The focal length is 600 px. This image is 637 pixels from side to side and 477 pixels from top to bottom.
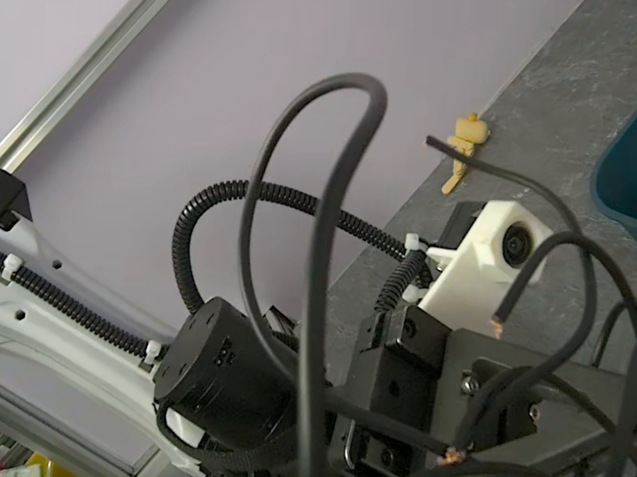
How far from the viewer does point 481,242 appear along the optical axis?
0.940ft

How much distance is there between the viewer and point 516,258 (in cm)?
29.7

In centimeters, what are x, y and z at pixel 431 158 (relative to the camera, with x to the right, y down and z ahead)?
(15.9, -10.7, 83.5)

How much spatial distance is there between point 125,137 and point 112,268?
0.157 meters

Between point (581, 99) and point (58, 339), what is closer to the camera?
point (58, 339)

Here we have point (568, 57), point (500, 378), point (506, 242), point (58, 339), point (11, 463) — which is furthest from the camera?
point (11, 463)

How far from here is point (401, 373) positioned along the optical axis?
0.829 ft

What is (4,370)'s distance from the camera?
73.8 centimetres

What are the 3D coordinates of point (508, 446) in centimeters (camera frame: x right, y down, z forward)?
(6.9, 7.0, 22.3)

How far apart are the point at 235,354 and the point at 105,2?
0.507m

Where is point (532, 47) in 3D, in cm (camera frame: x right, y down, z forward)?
(30.5, -25.8, 84.1)

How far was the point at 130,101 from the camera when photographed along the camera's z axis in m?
0.687

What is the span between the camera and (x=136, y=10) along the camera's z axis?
63.9 cm

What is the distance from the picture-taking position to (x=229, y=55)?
0.706 m

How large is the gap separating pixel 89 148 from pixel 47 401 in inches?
12.42

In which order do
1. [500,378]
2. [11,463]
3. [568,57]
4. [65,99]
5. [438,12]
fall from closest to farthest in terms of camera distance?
[500,378]
[65,99]
[568,57]
[438,12]
[11,463]

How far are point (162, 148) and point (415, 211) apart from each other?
0.322 meters

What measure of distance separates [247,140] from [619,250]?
43.5 cm

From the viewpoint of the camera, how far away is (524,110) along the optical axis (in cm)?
72.1

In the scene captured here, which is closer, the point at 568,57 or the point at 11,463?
the point at 568,57

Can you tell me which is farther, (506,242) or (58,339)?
(58,339)

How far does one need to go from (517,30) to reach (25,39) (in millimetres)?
631

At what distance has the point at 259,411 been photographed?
11.68 inches
